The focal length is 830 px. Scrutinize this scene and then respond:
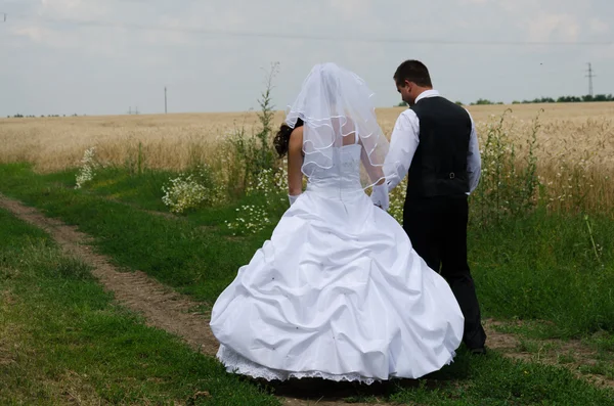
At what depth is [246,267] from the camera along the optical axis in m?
6.34

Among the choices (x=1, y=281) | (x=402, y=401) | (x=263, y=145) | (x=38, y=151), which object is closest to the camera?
(x=402, y=401)

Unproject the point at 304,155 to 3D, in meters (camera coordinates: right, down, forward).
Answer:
(-0.02, -0.36, 6.44)

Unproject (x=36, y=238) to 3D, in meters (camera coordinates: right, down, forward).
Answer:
(-4.48, 0.59, 13.77)

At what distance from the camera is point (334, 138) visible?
6.41m

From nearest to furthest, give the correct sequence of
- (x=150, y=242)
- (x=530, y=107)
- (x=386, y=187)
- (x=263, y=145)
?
(x=386, y=187), (x=150, y=242), (x=263, y=145), (x=530, y=107)

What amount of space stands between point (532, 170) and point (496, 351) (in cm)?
473

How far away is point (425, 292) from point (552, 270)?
12.8 ft

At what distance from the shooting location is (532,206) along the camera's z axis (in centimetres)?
1189

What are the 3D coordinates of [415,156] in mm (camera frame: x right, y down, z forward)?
(904, -382, 6895)

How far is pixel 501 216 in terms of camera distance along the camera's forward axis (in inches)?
461

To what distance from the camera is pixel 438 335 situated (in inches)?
238

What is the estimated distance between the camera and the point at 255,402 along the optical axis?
557cm

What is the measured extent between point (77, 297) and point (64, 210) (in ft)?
30.5

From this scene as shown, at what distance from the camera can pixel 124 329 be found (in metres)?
7.96

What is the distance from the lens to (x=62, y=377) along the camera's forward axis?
6.25m

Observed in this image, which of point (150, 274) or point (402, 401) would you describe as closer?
point (402, 401)

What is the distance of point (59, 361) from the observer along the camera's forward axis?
6.69 meters

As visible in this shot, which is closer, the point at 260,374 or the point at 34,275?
the point at 260,374

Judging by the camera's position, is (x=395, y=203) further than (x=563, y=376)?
Yes

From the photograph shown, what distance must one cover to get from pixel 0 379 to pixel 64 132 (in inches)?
1519

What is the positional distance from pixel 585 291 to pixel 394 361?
11.9 ft

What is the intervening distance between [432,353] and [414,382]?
0.33m
